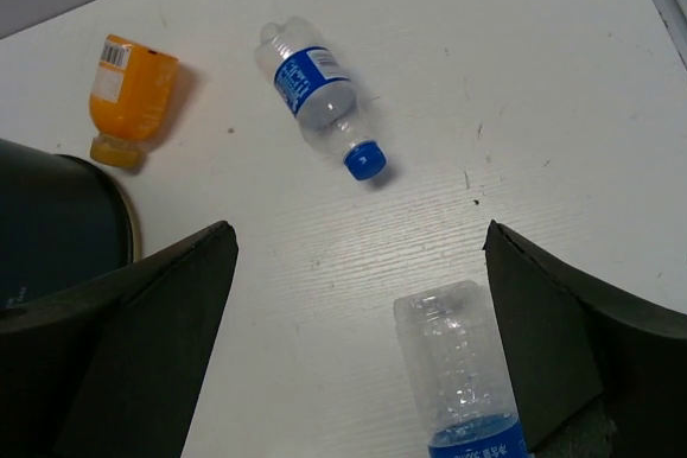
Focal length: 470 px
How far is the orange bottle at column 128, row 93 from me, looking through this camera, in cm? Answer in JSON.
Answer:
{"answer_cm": 41.4}
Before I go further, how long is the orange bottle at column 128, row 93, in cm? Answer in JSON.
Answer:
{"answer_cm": 11.7}
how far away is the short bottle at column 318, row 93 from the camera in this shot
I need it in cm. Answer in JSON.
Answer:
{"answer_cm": 36.8}
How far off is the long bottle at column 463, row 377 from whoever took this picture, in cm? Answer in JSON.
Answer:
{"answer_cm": 34.0}
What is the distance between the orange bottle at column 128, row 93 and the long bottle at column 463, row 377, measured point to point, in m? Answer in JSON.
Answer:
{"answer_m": 0.371}
